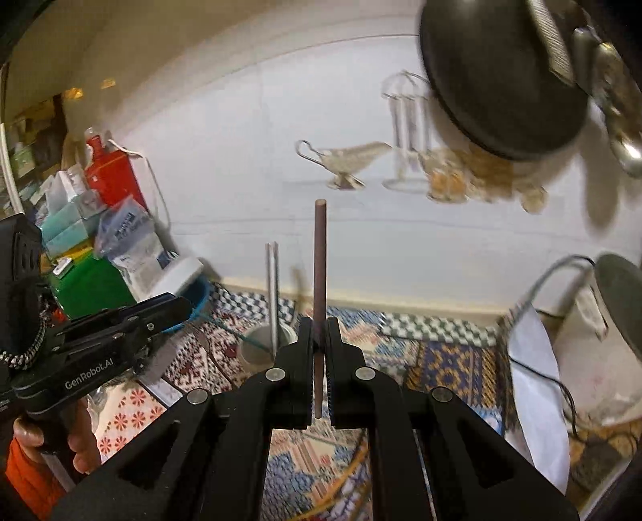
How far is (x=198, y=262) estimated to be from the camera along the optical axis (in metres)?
0.505

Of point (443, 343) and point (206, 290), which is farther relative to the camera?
point (206, 290)

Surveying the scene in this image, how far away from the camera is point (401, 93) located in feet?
0.778

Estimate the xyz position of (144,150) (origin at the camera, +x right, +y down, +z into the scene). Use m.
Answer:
(-0.388, -0.261, 0.425)

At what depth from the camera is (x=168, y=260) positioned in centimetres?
50.8

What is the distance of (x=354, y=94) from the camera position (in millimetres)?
258

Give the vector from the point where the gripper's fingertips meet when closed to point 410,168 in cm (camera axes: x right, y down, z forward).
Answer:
(12.8, -16.5, 16.6)

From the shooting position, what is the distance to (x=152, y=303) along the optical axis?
163 mm

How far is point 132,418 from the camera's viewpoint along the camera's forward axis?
32.5cm

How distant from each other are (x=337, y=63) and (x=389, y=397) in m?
0.341

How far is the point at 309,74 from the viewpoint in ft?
0.838

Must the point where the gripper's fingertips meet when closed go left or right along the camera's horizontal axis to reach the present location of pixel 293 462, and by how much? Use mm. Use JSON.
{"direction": "left", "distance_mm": 31}

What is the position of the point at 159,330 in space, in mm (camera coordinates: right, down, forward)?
(-106, 45, 142)

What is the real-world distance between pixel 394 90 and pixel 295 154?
0.170m

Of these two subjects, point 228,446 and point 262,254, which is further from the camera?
point 262,254

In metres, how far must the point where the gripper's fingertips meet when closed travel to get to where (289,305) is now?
0.392

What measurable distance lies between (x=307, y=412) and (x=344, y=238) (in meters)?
0.352

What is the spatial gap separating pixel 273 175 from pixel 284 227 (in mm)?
96

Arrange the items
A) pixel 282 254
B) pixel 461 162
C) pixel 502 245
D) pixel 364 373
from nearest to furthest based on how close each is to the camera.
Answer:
pixel 364 373 < pixel 461 162 < pixel 502 245 < pixel 282 254

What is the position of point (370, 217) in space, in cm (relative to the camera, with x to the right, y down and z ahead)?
(8.6, -7.3, 36.3)

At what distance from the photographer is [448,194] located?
0.296 meters

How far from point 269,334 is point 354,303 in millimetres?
176

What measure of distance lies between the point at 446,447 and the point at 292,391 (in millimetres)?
52

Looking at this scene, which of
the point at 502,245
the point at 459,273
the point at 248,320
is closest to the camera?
the point at 502,245

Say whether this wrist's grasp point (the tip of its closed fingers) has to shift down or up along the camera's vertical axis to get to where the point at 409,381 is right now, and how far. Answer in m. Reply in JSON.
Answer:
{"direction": "down", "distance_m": 0.151}

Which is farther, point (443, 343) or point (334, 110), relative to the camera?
point (443, 343)

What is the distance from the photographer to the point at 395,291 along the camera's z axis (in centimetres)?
43.2
